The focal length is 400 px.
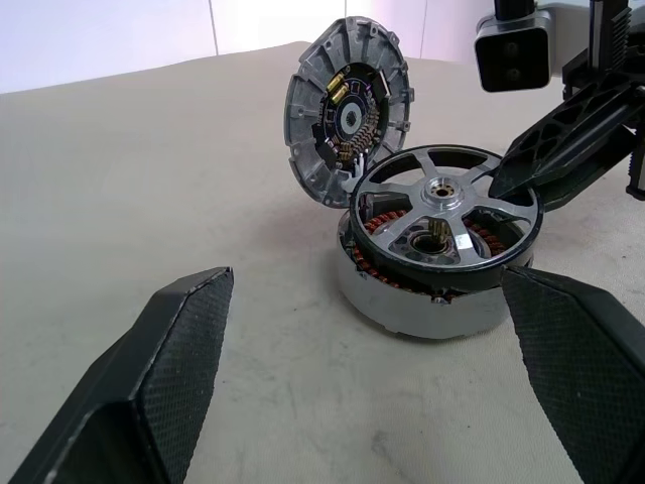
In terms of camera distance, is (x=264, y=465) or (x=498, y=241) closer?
(x=264, y=465)

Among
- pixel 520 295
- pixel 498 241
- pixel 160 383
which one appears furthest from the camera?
pixel 498 241

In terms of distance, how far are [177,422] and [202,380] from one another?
1.3cm

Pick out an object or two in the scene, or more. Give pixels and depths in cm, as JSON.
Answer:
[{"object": "motor housing", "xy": [424, 286], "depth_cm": 16.4}, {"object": "ribbed lid", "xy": [347, 109], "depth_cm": 18.7}, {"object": "spoked rotor", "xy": [441, 218], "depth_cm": 17.1}]

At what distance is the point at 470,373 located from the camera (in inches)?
6.52

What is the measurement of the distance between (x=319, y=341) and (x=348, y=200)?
0.08 m

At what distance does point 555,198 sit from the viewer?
0.17 meters

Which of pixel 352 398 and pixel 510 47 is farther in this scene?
pixel 510 47

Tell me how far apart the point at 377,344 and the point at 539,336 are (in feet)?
0.33

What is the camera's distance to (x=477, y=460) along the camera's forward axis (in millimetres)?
136

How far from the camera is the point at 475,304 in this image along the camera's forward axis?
16.4 centimetres

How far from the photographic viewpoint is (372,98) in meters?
0.20

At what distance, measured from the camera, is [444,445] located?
14.1 cm

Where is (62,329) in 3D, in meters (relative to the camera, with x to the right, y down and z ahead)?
(-0.122, 0.039, 0.183)

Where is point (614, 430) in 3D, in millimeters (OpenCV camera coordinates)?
(47, 30, 64)

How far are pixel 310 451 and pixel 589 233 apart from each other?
0.691ft

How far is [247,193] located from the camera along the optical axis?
289 mm

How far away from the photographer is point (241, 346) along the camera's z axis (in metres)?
0.18
